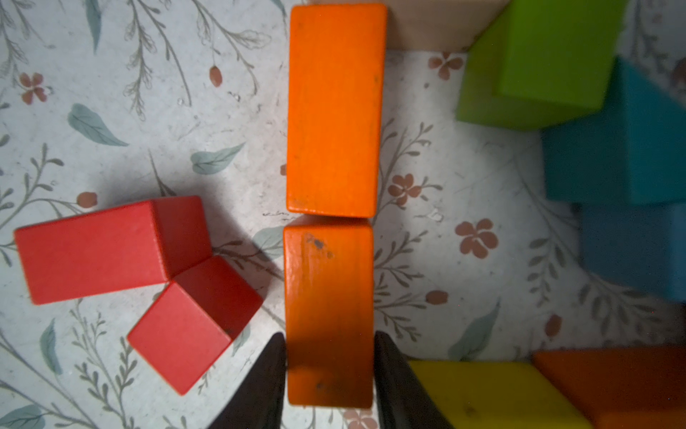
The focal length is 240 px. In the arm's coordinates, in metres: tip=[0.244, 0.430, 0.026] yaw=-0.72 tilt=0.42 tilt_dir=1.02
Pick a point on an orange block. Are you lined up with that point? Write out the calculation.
Orange block: at (328, 289)
Spot straight below the gripper: (333, 347)
Gap right in the image ≈ -0.001 m
Gap up in the image ≈ 0.028 m
Image right, in the arm's axes = (cos(yaw), sin(yaw)) = (cos(-0.72), sin(-0.72)) = (0.752, -0.659)
Image up, in the arm's axes = (-sin(yaw), cos(yaw)) = (0.659, 0.752)
Move = gap right × image right + gap up × image up = -0.001 × (0.752, -0.659) + 0.028 × (0.659, 0.752) = (0.018, 0.022) m
Goal = tip + move = (0.244, 0.430) + (0.018, 0.022) = (0.262, 0.452) m
Distance to move = √(0.018² + 0.022²) = 0.028 m
Lined up (within 0.02 m)? 0.028 ≥ 0.02, so no
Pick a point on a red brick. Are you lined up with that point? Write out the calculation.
Red brick: at (93, 252)
Spot straight below the gripper: (333, 347)
Gap right in the image ≈ -0.085 m
Gap up in the image ≈ 0.037 m
Image right, in the arm's axes = (cos(yaw), sin(yaw)) = (cos(-0.72), sin(-0.72)) = (0.752, -0.659)
Image up, in the arm's axes = (-sin(yaw), cos(yaw)) = (0.659, 0.752)
Move = gap right × image right + gap up × image up = -0.085 × (0.752, -0.659) + 0.037 × (0.659, 0.752) = (-0.040, 0.084) m
Goal = tip + move = (0.244, 0.430) + (-0.040, 0.084) = (0.204, 0.514) m
Distance to move = √((-0.040)² + 0.084²) = 0.093 m
Lined up (within 0.02 m)? 0.093 ≥ 0.02, so no
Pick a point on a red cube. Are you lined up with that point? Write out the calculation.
Red cube: at (182, 341)
Spot straight below the gripper: (333, 347)
Gap right in the image ≈ -0.053 m
Gap up in the image ≈ 0.008 m
Image right, in the arm's axes = (cos(yaw), sin(yaw)) = (cos(-0.72), sin(-0.72)) = (0.752, -0.659)
Image up, in the arm's axes = (-sin(yaw), cos(yaw)) = (0.659, 0.752)
Move = gap right × image right + gap up × image up = -0.053 × (0.752, -0.659) + 0.008 × (0.659, 0.752) = (-0.035, 0.041) m
Goal = tip + move = (0.244, 0.430) + (-0.035, 0.041) = (0.209, 0.471) m
Distance to move = √((-0.035)² + 0.041²) = 0.054 m
Lined up (within 0.02 m)? 0.054 ≥ 0.02, so no
